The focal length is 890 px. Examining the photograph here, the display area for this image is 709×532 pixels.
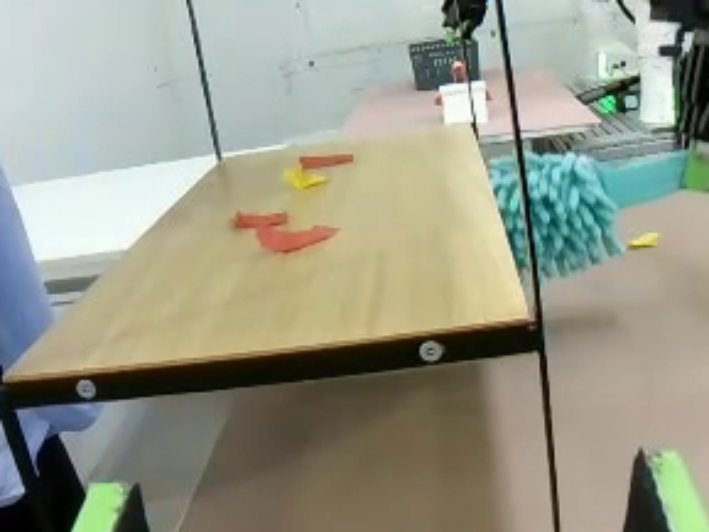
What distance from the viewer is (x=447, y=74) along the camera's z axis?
2.524 metres

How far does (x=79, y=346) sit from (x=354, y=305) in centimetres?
11.0

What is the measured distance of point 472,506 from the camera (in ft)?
1.561

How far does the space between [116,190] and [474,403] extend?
102.9cm

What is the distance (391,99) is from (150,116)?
3.869 ft

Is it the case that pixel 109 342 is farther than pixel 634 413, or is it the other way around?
pixel 634 413

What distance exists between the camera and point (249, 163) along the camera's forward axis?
644 millimetres

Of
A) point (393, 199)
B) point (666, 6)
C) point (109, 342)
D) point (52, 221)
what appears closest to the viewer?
point (109, 342)

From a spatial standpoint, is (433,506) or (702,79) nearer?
(433,506)

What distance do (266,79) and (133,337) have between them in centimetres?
336.9

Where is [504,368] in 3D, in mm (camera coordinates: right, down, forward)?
(107, 74, 627)

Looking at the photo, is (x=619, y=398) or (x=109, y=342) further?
(x=619, y=398)

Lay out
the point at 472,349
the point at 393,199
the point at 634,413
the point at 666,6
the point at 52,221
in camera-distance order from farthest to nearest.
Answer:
the point at 52,221
the point at 666,6
the point at 634,413
the point at 393,199
the point at 472,349

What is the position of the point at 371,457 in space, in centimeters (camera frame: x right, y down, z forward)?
(1.1, 11.9, 54.3)

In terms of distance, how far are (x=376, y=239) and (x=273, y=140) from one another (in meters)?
3.314

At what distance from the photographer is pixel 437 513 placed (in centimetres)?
47.4

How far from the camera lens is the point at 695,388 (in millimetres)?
551

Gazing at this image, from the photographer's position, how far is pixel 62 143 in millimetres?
2512

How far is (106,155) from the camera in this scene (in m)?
2.842

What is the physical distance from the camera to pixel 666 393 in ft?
1.811

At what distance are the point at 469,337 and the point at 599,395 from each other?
0.972 ft

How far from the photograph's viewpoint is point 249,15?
139.04 inches

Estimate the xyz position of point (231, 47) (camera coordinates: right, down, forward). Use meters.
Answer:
(-0.504, -0.900, 3.568)
